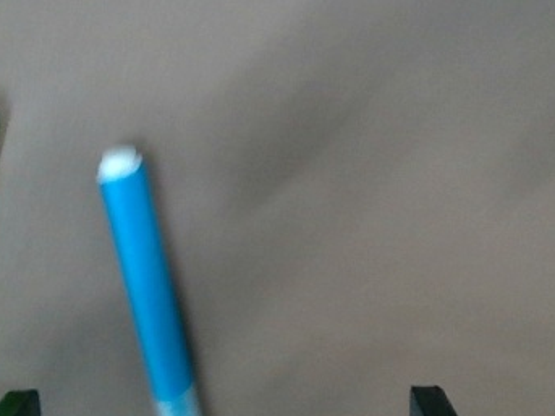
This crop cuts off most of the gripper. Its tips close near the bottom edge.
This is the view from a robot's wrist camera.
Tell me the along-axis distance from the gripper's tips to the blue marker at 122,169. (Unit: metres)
That'd be 0.052 metres.
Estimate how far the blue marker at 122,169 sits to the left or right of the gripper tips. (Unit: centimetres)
Estimate: 3.7 centimetres to the left.
